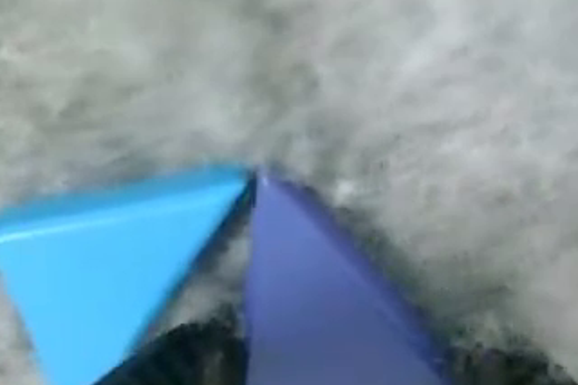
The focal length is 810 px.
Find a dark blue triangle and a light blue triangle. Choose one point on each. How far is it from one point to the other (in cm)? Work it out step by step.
Dark blue triangle: pixel (324, 353), depth ≈ 11.2 cm
Light blue triangle: pixel (107, 268), depth ≈ 10.6 cm
Difference in the image plane ≈ 3.1 cm
Depth difference = 11.2 - 10.6 = 0.6 cm
Straight-line distance = √(difference in the image plane² + depth difference²) = √(3.1² + 0.6²) = 3.2 cm
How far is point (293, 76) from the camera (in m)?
0.101
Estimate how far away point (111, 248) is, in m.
0.105
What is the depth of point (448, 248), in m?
0.113
